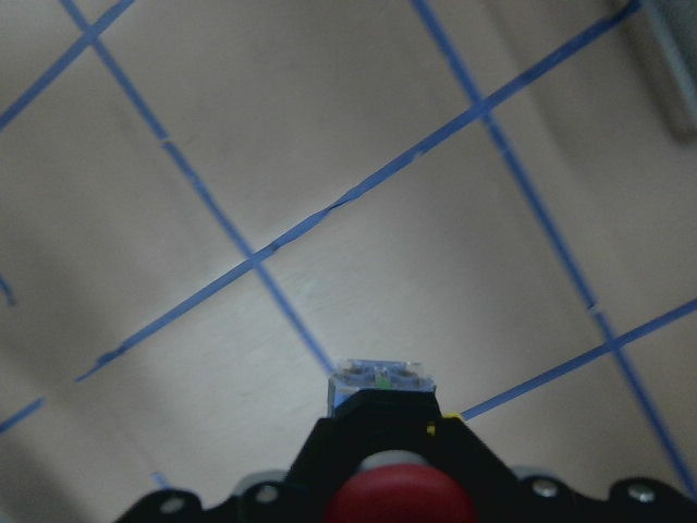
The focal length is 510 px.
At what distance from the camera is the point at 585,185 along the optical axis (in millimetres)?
415

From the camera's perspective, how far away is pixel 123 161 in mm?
463

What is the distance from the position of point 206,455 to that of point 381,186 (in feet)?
1.141

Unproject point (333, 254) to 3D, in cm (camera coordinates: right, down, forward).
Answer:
(-1.6, -0.7, 46.2)

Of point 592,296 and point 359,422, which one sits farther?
point 592,296

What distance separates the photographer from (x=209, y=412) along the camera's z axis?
1.740 ft

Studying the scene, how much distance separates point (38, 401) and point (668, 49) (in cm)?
68.5

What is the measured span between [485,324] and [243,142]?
271mm

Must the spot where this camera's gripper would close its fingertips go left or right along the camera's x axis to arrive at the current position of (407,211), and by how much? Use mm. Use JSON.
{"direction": "right", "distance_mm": 38}

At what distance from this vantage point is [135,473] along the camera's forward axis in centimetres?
56.7

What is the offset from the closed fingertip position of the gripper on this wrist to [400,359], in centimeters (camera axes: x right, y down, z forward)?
(3.5, 3.5, 32.4)

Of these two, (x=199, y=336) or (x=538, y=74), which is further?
(x=199, y=336)

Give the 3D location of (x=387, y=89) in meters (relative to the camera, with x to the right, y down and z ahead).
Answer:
(0.030, -0.140, 0.414)

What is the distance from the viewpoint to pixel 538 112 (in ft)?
1.324

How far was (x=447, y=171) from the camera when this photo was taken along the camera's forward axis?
0.427 metres

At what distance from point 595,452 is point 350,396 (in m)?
0.425

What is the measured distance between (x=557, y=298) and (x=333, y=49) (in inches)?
11.21

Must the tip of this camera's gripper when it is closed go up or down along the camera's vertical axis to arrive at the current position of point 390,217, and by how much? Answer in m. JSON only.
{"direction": "up", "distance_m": 0.097}

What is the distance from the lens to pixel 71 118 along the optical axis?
45.8 centimetres

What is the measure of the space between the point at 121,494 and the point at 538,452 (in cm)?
46.1

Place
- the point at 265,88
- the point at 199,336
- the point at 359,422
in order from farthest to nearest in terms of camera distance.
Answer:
the point at 199,336
the point at 265,88
the point at 359,422

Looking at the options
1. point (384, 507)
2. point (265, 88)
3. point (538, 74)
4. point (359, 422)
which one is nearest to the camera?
point (384, 507)

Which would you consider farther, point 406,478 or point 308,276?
point 308,276

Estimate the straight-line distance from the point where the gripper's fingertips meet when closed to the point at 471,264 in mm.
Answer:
308

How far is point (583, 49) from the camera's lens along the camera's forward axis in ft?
1.266

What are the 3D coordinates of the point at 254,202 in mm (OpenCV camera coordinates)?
(-87, -54, 457)

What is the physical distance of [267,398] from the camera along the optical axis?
1.694 feet
